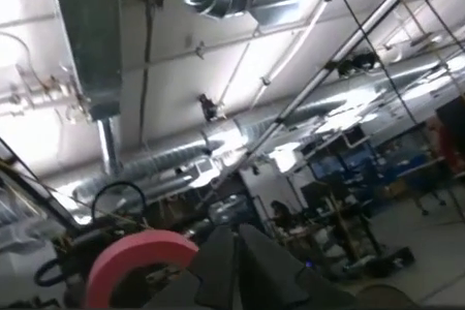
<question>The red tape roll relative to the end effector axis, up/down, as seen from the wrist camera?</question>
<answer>10.2cm down.</answer>
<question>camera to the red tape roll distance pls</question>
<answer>Approx. 29.6cm.</answer>
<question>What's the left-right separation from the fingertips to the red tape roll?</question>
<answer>5.8cm to the left.</answer>
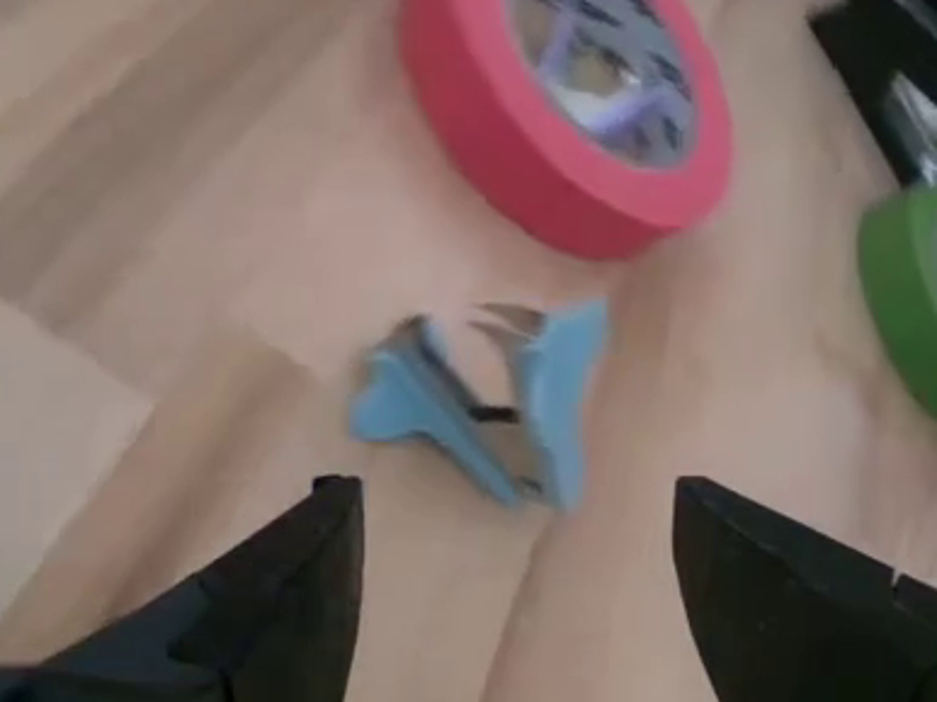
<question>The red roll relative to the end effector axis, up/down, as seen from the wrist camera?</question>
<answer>2.7cm up.</answer>
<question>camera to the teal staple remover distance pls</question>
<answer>Approx. 15.4cm.</answer>
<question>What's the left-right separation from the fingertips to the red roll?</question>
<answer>3.0cm to the right.</answer>
